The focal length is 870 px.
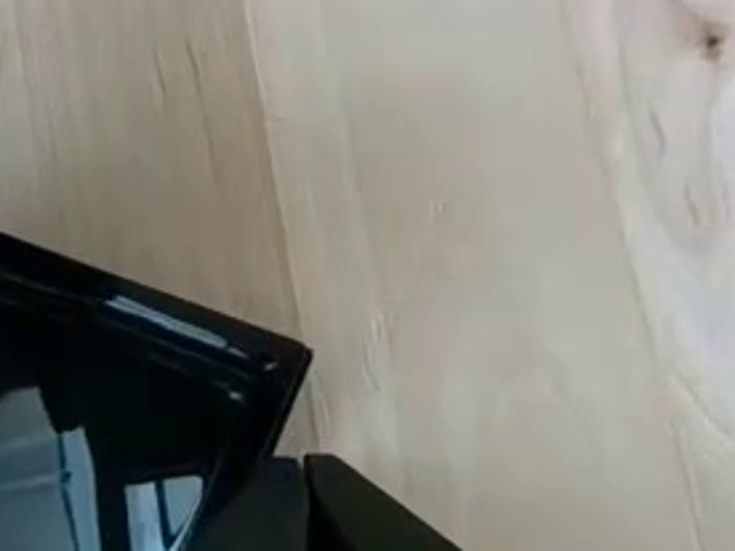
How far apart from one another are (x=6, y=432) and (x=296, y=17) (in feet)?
0.270

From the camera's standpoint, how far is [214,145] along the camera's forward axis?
0.142 m

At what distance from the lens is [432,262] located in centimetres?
13.3

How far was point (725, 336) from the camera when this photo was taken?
4.93 inches

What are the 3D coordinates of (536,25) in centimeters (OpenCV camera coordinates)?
(2.4, -3.7, 14.0)

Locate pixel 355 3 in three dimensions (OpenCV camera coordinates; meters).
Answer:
(-0.003, -0.043, 0.144)

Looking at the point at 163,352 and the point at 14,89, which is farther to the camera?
the point at 14,89

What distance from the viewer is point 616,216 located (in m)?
0.131

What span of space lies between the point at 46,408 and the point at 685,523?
9.2 centimetres

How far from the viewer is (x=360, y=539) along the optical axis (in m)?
0.078

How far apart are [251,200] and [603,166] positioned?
52 millimetres

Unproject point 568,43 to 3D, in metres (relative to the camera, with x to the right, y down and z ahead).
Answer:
(0.028, -0.034, 0.138)

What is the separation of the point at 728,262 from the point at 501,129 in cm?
3.6

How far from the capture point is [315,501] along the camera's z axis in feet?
0.288

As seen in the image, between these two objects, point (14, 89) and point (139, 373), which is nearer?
point (139, 373)

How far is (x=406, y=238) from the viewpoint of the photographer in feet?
0.440

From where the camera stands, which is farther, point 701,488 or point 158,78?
point 158,78

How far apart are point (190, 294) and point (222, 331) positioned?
0.036 feet

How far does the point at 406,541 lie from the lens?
78 mm

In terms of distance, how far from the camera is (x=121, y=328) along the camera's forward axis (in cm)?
13.0

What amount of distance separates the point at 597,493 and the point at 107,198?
8.8 centimetres
